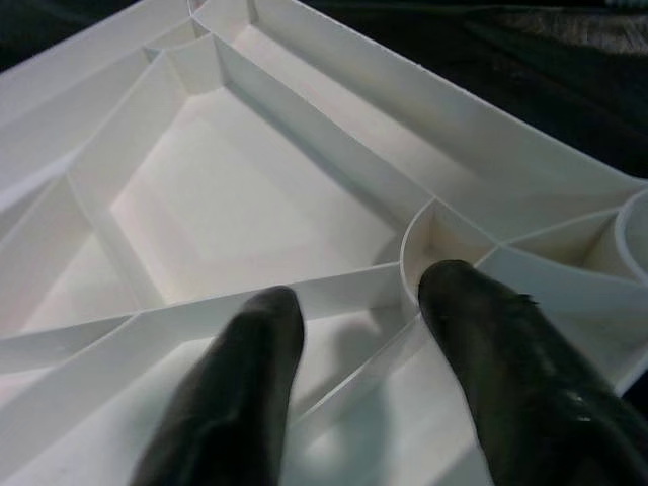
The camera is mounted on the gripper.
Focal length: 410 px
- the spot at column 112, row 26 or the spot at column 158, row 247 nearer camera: the spot at column 158, row 247
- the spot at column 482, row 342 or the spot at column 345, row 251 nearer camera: the spot at column 482, row 342
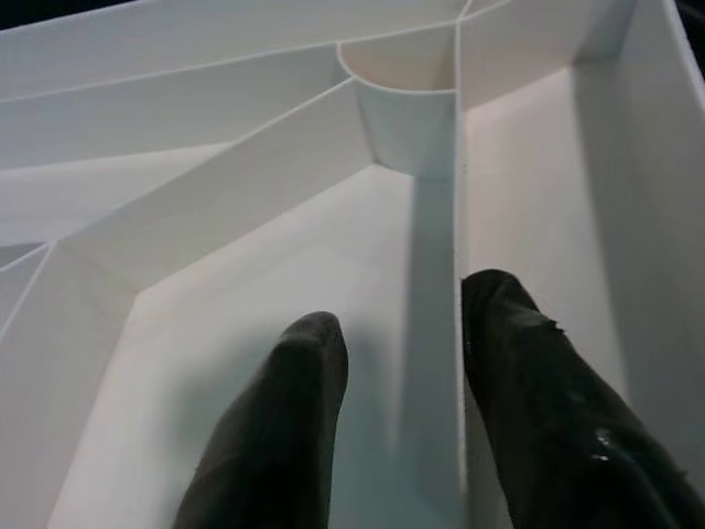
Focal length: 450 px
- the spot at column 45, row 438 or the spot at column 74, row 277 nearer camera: the spot at column 45, row 438
